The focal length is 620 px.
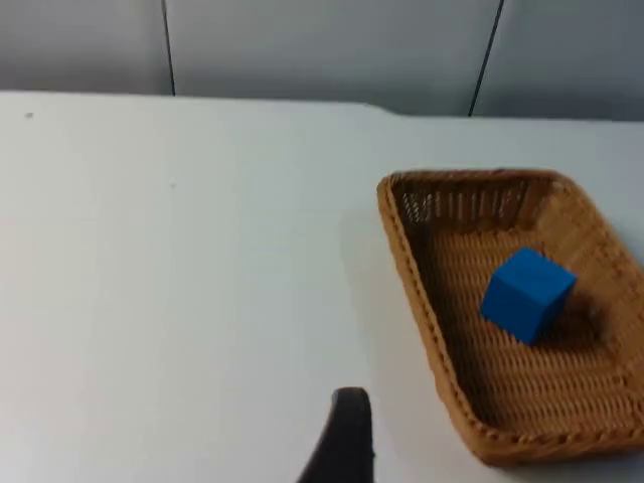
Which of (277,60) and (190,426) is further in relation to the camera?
(277,60)

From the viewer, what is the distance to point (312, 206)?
648 millimetres

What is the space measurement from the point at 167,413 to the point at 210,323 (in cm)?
8.9

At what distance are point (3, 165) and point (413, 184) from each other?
43.0 cm

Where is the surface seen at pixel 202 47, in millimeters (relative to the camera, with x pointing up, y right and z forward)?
(266, -159, 804)

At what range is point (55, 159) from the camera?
2.207 ft

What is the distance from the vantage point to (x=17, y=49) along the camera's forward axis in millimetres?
794

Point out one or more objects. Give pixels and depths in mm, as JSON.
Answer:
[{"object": "basket", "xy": [423, 292], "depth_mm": 478}]

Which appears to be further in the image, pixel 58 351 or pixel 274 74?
pixel 274 74

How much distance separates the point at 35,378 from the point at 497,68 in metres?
0.666

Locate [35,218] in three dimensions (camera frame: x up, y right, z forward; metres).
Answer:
(0.033, -0.280, 0.601)

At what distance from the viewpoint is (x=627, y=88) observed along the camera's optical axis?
0.864m

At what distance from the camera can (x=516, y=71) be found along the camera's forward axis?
2.730 ft

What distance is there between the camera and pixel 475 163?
72.9cm

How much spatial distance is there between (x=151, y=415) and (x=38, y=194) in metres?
0.295

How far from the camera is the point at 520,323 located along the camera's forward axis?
50.6 centimetres

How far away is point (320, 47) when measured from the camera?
0.805m
